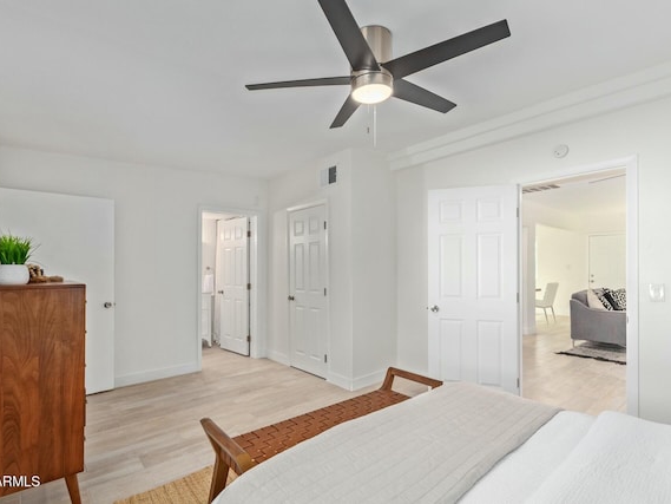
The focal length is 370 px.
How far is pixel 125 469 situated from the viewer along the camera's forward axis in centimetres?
235

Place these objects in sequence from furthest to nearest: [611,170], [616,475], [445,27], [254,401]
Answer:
[254,401] → [611,170] → [445,27] → [616,475]

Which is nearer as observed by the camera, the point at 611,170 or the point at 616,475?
the point at 616,475

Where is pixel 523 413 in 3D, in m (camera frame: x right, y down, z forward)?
(0.87, 0.75, 1.73)

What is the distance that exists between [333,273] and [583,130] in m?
2.54

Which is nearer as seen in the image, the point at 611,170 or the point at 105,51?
the point at 105,51

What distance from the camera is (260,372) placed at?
14.5 ft

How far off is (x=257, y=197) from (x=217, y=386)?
247 cm

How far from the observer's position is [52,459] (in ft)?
6.20

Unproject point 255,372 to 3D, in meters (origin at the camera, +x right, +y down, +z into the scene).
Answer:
(-0.95, 1.43, 4.42)

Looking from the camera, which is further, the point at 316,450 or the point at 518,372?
the point at 518,372

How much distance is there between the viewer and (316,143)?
12.2ft

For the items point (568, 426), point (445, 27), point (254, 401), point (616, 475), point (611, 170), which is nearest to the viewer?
point (616, 475)

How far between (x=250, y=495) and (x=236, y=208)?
4.09 meters

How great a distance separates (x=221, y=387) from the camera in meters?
3.88

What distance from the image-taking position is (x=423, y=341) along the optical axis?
13.0ft

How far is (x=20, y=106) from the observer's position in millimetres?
2748

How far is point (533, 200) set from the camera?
22.4 ft

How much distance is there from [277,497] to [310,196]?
358 centimetres

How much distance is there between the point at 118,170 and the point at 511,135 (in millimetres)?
3979

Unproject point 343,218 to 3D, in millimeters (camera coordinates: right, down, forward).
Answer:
(87, -349, 3934)

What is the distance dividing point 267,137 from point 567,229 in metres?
7.82

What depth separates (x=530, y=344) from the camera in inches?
233
